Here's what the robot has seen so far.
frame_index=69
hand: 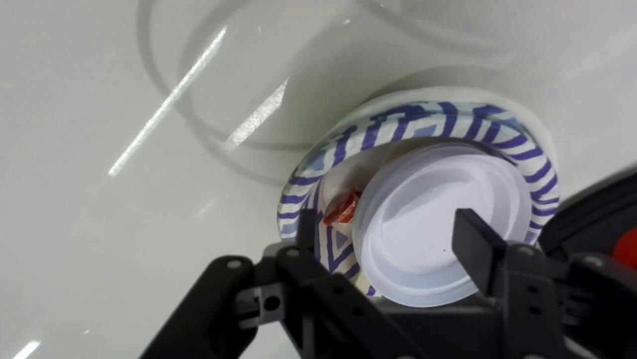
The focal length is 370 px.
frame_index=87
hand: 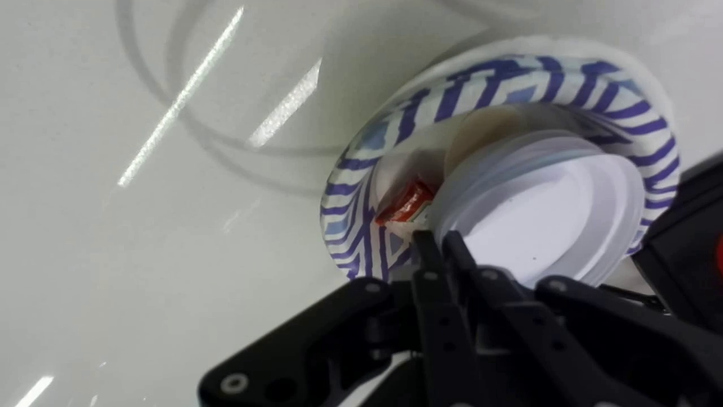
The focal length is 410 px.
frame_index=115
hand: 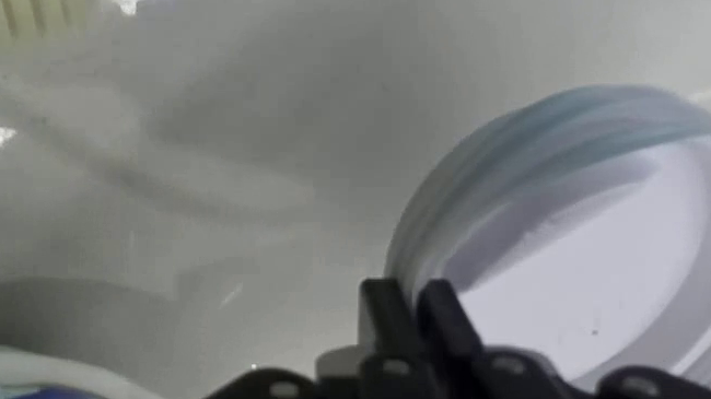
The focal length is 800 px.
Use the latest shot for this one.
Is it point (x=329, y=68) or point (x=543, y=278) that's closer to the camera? point (x=543, y=278)
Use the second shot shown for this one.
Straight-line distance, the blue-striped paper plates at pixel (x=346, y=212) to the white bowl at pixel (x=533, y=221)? approx. 79 mm
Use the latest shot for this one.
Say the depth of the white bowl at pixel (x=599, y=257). approx. 183 mm
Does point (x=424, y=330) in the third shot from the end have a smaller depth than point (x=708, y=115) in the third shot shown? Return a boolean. true
